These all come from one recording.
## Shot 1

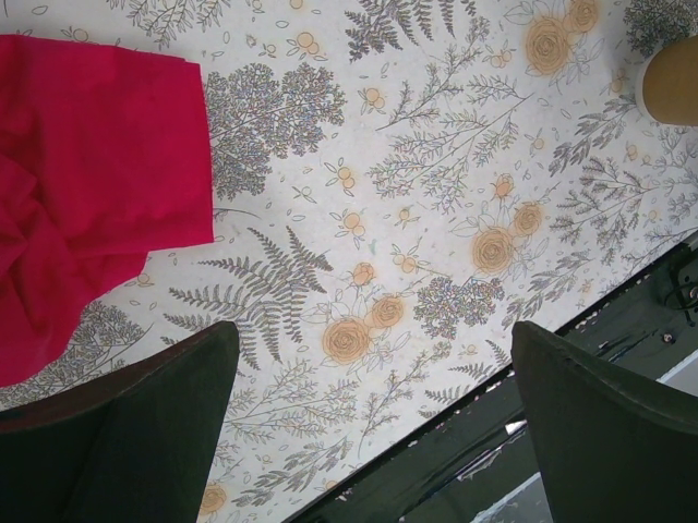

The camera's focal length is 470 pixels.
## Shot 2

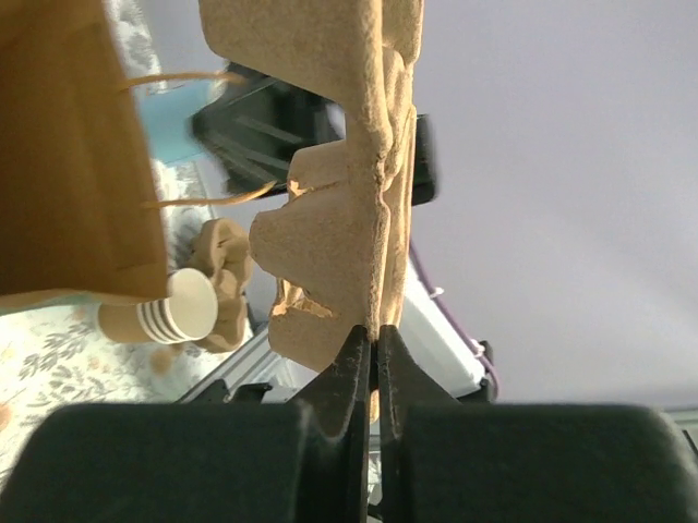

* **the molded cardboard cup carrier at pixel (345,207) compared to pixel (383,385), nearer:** Pixel (383,385).
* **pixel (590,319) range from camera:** 79 centimetres.
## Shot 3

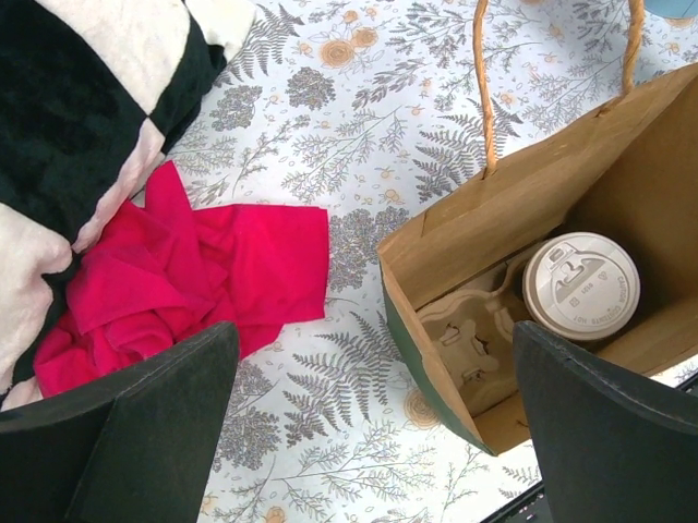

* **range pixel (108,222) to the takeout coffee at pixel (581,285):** 45 centimetres.
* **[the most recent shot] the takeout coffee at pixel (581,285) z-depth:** 36 centimetres.
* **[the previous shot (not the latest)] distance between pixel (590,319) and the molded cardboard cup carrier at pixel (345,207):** 78 centimetres.
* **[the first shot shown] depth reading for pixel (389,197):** 37 centimetres.
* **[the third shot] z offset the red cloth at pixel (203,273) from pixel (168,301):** 7 centimetres.
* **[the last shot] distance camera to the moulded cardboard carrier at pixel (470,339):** 44 centimetres.
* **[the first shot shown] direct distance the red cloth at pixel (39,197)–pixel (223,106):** 13 centimetres.
